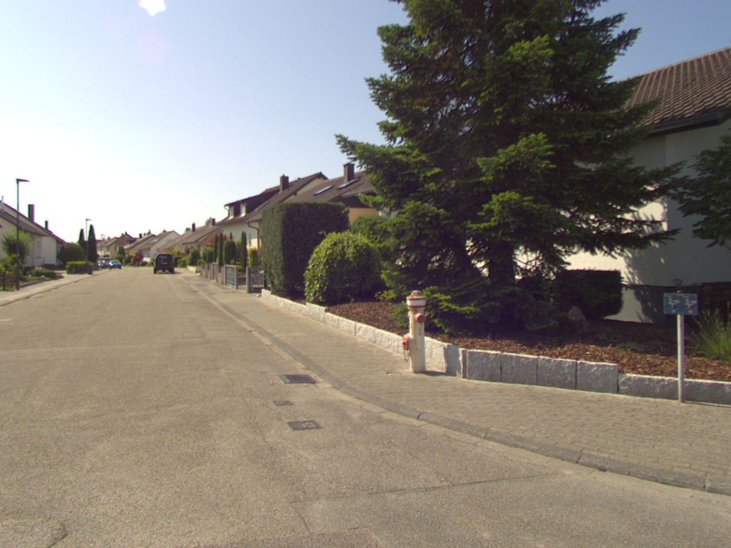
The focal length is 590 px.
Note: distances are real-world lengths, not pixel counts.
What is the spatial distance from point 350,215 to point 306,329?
579 centimetres

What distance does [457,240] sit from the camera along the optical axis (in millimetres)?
10146

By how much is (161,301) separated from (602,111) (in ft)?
52.0

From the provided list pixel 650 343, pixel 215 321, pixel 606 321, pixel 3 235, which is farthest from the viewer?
pixel 3 235

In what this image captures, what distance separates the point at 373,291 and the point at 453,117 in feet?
23.9

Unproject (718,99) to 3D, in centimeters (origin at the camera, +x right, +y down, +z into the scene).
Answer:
(672, -326, 1191)

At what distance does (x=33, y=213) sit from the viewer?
7117 cm

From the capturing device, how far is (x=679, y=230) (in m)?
10.1

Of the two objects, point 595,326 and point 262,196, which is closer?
point 595,326

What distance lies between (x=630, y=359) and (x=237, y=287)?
21.0 m

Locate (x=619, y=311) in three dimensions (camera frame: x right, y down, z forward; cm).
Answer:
(456, 65, 1120)

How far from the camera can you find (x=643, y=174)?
965 cm

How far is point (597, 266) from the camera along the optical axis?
13.5 meters

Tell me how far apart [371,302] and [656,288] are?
6073 mm

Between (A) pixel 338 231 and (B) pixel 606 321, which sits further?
(A) pixel 338 231

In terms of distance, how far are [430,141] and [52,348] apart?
27.0 ft

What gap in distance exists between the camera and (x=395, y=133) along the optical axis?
39.2ft

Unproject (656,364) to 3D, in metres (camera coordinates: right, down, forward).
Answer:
(3.39, 1.02, 7.35)

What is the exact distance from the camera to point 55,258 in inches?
2727

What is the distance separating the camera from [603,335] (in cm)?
945

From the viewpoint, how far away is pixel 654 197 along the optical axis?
10.3 meters

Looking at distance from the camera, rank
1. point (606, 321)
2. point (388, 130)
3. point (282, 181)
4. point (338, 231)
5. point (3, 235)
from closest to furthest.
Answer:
point (606, 321)
point (388, 130)
point (338, 231)
point (3, 235)
point (282, 181)

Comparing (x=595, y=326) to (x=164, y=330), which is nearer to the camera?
(x=595, y=326)
